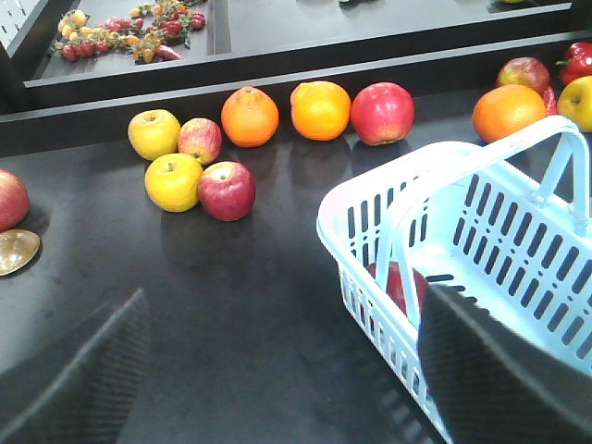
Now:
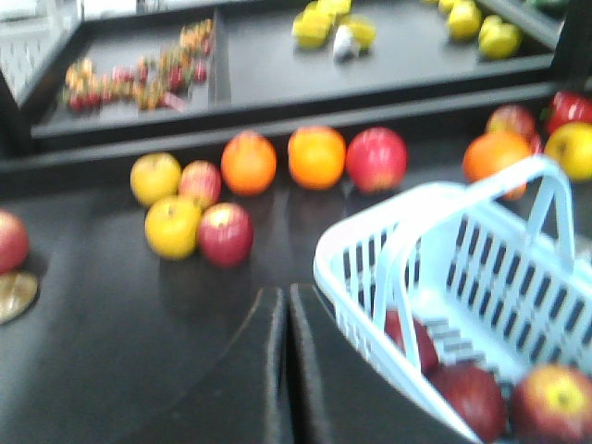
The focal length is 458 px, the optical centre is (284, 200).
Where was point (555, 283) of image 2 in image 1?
[566, 243]
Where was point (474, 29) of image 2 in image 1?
out of view
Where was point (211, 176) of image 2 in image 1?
[211, 129]
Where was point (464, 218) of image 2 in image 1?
[475, 177]
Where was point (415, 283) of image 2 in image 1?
[422, 237]
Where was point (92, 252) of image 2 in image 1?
[92, 207]
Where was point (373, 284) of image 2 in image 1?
[377, 242]
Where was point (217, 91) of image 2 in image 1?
[216, 39]
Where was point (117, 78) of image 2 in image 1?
[112, 26]
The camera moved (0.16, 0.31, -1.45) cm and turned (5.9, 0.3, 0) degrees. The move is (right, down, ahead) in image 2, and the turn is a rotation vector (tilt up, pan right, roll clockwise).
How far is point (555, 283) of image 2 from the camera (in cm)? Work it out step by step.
In image 1: (566, 243)
Lens distortion: small
Corrected for the turn = (566, 243) rotated by (-5.9, -0.3, 0) degrees = (567, 291)
Parallax in x = 567 - 555 = 12 px
Pixels from centre = 567 - 284 = 283 px
Depth = (focal length * move right - pixels from centre * move ahead) / parallax = (458 * 0.16 - 283 * (-1.45)) / 12 = (73.28 - (-410.35)) / 12 = 483.63 / 12 = 40.3 cm
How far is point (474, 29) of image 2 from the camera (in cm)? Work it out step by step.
In image 1: out of view, so can't triangulate
Estimated depth ~ 113.4 cm
